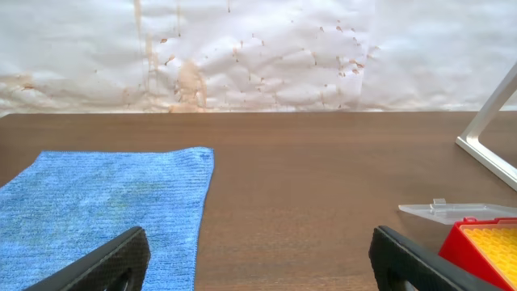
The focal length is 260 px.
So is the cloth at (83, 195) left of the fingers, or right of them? left
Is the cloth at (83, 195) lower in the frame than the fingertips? no
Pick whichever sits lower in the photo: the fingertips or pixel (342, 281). pixel (342, 281)
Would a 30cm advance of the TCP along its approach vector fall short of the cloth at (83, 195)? no
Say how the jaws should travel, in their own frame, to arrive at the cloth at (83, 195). 24.5cm left / 14.4cm down / 20.1cm forward
